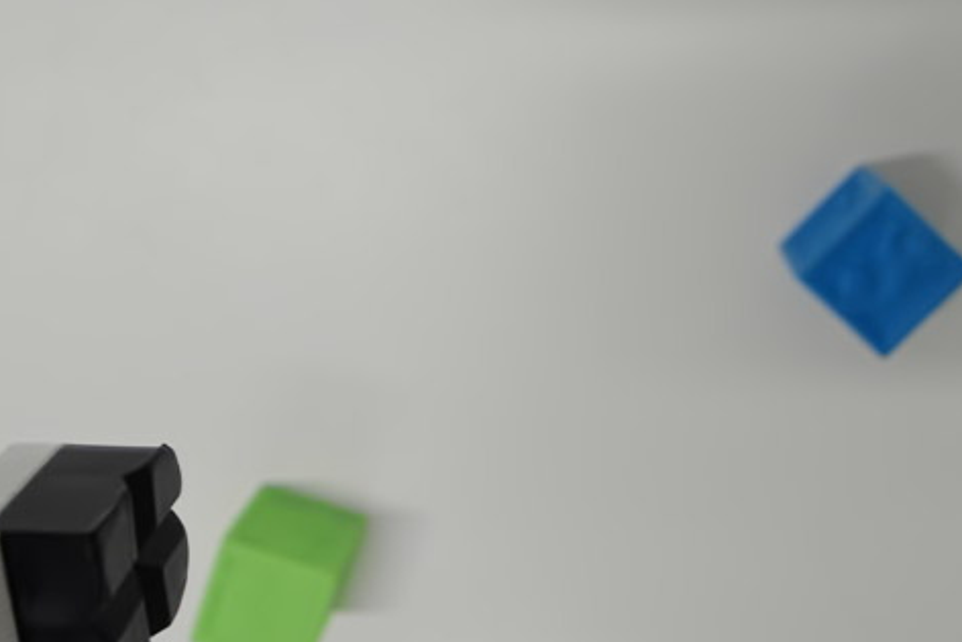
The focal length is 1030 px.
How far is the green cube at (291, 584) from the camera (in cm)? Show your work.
Real size ≈ 5.5 cm
Opposite edges: (217, 556), (339, 602)
Size in the image = √((339 − 217)² + (602 − 556)²) = 130 px
Depth = focal length × real size / size in the image = 1030 × 5.5 / 130 = 43.6 cm
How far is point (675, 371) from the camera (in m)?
0.485
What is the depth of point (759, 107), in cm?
45.7
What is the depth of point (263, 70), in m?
0.446
